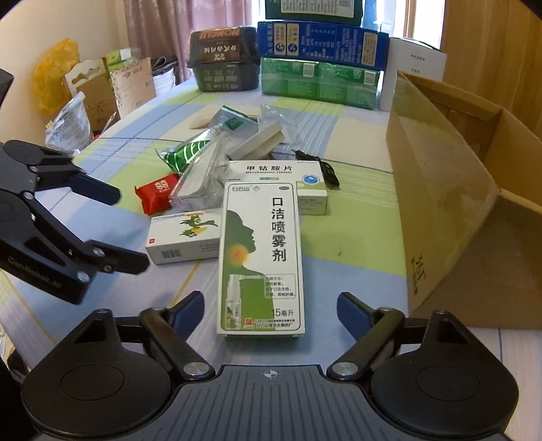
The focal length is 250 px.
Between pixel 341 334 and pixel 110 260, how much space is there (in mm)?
166

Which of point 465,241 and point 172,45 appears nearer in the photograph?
point 465,241

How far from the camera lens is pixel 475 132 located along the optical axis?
0.297 meters

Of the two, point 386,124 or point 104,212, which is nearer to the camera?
point 104,212

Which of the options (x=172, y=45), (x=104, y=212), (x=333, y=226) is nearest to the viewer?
(x=333, y=226)

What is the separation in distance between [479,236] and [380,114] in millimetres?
452

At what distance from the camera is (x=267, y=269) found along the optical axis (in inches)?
6.29

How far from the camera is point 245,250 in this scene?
0.166 meters

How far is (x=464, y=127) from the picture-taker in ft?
0.986

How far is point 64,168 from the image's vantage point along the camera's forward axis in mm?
159

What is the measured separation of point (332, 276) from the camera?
0.205 metres

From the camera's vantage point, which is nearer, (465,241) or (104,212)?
(465,241)

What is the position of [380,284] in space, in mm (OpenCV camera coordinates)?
(95, 42, 198)

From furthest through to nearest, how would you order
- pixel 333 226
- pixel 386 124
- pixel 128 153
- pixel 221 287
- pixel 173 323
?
1. pixel 386 124
2. pixel 128 153
3. pixel 333 226
4. pixel 221 287
5. pixel 173 323

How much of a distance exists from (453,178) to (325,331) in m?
0.138

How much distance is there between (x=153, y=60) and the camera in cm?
117.8

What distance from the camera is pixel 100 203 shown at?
282 mm

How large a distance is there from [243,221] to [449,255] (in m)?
0.138

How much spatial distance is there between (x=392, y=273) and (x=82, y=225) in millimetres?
349

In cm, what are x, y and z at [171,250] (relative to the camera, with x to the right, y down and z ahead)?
(-8.2, 1.3, 20.4)

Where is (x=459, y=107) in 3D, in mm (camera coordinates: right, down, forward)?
(304, -201, 281)

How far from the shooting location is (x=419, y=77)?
0.911 feet

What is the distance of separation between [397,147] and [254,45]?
41.6cm
